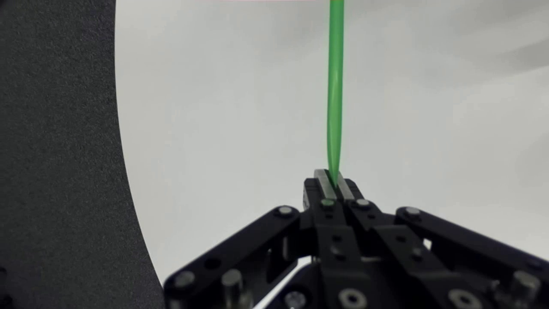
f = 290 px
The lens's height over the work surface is 26.6 centimeters.
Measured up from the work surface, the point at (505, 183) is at 0.0 centimeters.
